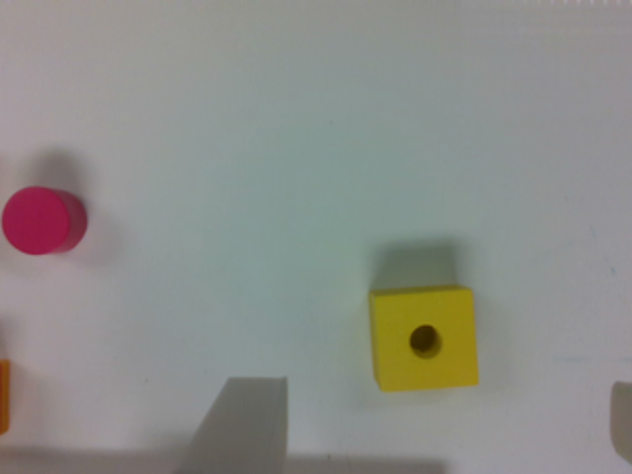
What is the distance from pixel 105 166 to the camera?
0.335m

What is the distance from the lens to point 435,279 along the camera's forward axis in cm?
33.7

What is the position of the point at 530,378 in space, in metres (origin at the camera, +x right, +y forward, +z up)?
(0.118, 0.339, -0.079)

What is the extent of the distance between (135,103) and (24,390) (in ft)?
0.554

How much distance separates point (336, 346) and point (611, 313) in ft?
0.503

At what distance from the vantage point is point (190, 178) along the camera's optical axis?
13.19 inches

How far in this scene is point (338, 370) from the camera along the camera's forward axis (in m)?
0.338

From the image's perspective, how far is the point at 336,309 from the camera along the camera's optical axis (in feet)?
1.106

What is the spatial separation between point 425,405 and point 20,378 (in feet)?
0.735

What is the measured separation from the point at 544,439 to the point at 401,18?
24.6 centimetres

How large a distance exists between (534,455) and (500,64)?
21.7cm

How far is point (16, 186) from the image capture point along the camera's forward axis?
334 mm

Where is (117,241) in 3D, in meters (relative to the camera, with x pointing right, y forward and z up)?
(-0.110, 0.335, -0.003)

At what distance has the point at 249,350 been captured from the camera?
0.337 m

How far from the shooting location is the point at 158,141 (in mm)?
335

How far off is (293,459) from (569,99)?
0.822 feet

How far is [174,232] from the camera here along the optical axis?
0.335 m

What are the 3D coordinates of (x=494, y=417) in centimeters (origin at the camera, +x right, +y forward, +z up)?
(9.9, 33.9, -10.1)
